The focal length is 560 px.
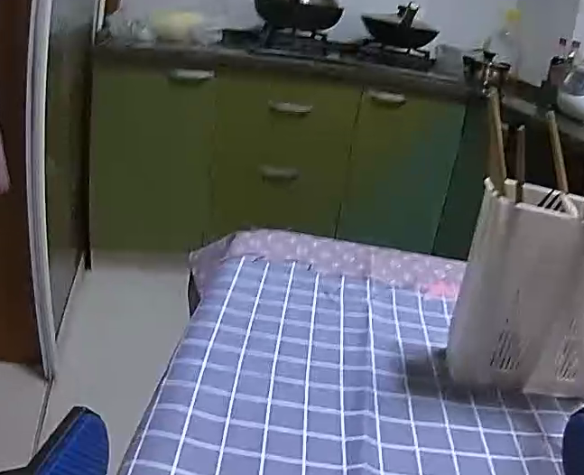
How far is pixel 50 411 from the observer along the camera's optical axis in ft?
4.18

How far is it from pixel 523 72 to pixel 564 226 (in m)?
2.19

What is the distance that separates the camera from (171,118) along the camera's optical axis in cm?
174.2

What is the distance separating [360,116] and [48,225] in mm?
1063

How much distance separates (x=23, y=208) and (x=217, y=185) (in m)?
0.76

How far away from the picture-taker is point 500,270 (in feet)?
1.27

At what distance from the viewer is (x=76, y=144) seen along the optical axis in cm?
163.6

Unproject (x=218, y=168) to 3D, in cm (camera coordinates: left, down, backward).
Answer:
(24.6, -23.1, -184.5)

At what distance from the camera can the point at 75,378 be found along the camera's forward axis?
1.41 m

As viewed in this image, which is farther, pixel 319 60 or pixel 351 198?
pixel 351 198

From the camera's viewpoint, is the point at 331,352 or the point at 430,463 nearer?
the point at 430,463

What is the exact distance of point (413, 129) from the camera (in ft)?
6.21

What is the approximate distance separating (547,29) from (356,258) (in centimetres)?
201.5

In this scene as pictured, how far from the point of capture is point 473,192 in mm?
1851

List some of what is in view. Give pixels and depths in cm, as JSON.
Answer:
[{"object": "white utensil holder", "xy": [551, 295], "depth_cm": 38.6}]

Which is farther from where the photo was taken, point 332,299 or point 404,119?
point 404,119

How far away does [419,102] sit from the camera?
6.076 ft

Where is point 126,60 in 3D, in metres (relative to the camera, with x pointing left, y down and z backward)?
(0.524, -0.557, -1.635)
